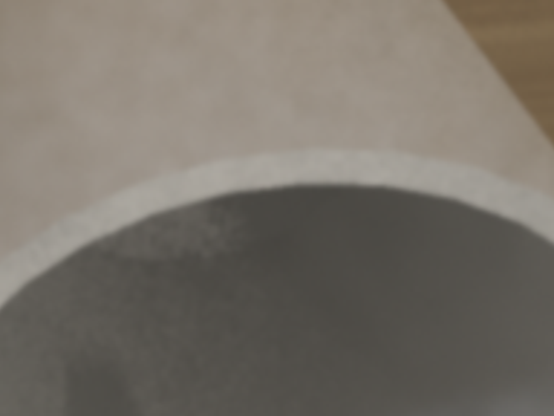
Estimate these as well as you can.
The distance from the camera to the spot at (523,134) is 120 mm.
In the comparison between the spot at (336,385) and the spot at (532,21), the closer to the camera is the spot at (336,385).
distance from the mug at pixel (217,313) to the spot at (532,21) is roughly 68 mm
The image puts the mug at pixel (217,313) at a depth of 205 mm.
